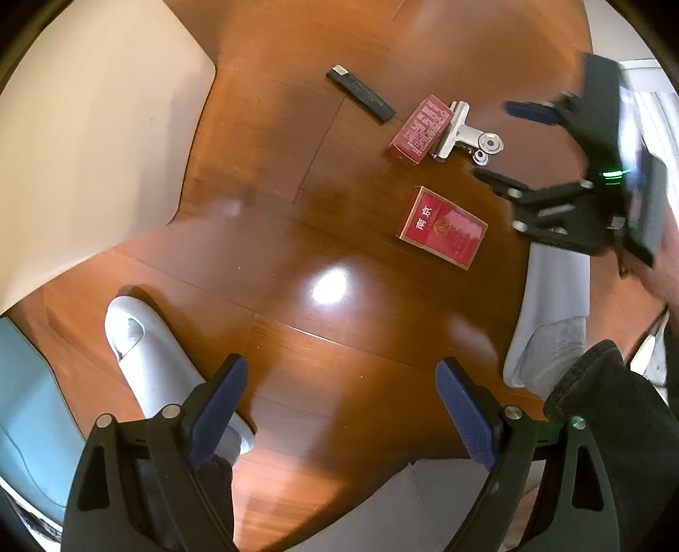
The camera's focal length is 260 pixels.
Could you check which is nearer to the camera, pixel (416, 423) or pixel (505, 133)?
Going with pixel (505, 133).

From this vantage point, how far off is pixel (241, 449)?
Maybe 0.305 metres.

Pixel (505, 133) from pixel (352, 433), distance?
They're about 0.438 metres apart.

Report the point-to-point distance between pixel (241, 449) and pixel (416, 423).
Somewhere around 0.260 metres.

